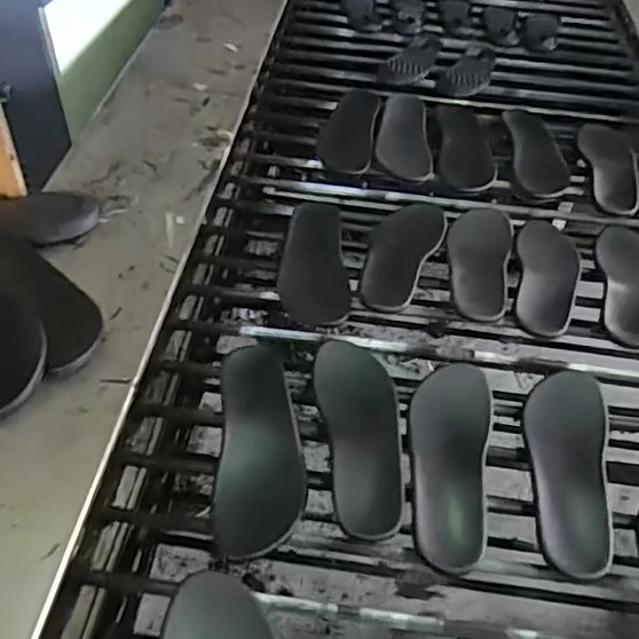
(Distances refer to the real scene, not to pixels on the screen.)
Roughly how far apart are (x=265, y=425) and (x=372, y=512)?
15.0cm

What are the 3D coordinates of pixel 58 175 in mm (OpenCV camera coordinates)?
(-378, -209, 953)

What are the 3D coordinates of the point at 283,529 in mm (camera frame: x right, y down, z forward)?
(-36, 207, 646)

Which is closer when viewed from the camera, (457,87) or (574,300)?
(574,300)

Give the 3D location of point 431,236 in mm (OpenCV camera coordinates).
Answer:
(162, -121, 953)

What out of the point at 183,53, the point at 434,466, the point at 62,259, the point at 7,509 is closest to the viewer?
the point at 7,509

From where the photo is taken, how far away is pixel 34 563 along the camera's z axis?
0.58 m

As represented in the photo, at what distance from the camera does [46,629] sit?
1.852ft

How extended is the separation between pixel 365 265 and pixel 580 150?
1.675 feet

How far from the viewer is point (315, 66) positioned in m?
1.34

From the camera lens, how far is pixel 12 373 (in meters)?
0.69

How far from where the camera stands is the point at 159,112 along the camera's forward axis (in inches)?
43.90

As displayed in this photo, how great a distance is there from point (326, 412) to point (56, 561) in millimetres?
305

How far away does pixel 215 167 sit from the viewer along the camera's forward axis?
1.01m

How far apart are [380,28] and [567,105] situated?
18.23 inches

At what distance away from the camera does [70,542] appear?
599mm

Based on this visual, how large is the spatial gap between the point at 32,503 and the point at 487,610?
1.02 meters

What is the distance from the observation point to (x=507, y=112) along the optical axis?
119.0 cm

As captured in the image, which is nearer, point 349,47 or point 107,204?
point 107,204

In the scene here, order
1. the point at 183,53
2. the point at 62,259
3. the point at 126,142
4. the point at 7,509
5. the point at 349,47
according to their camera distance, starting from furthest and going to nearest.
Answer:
1. the point at 349,47
2. the point at 183,53
3. the point at 126,142
4. the point at 62,259
5. the point at 7,509

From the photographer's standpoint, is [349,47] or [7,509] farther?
[349,47]

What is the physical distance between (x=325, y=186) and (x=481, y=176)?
10.19 inches

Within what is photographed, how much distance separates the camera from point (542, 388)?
30.16 inches
